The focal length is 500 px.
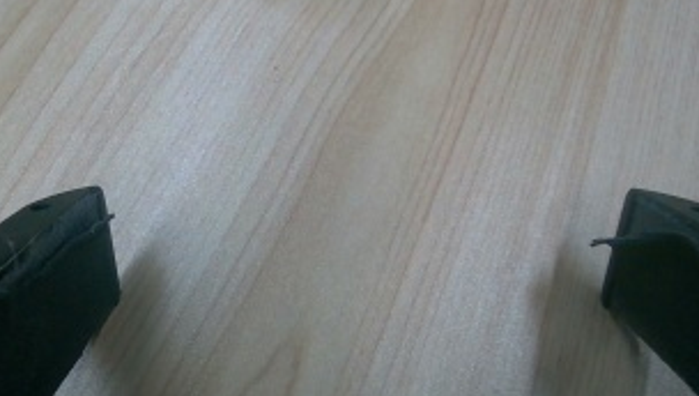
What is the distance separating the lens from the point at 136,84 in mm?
113

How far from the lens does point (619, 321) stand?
0.098 metres

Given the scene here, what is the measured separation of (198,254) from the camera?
0.098m

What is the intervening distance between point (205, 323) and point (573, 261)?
74 mm

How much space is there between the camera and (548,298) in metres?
0.099

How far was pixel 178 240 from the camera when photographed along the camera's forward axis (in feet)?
0.325

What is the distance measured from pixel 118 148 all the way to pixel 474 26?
0.089 m

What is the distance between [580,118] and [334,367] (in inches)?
3.08

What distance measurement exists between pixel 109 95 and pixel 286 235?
0.176 ft

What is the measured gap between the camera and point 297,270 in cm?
9.8

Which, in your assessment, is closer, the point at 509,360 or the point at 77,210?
the point at 77,210

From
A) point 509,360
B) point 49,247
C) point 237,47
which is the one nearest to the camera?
point 49,247

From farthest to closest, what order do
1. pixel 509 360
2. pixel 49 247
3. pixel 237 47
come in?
pixel 237 47 > pixel 509 360 > pixel 49 247

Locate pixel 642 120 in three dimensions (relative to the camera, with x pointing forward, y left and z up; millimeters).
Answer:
(117, -66, 17)

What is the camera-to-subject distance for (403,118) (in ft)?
0.373

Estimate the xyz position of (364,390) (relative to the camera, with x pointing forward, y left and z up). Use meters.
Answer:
(0.090, -0.003, -0.035)

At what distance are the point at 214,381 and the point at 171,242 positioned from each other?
29 mm

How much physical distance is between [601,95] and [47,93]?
0.128 m

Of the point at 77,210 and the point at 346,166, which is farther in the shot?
the point at 346,166

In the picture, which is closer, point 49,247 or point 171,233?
point 49,247

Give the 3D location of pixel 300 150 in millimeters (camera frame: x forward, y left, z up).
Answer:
(109, 11, 10)

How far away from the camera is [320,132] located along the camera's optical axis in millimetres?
111

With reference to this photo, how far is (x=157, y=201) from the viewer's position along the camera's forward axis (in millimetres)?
102
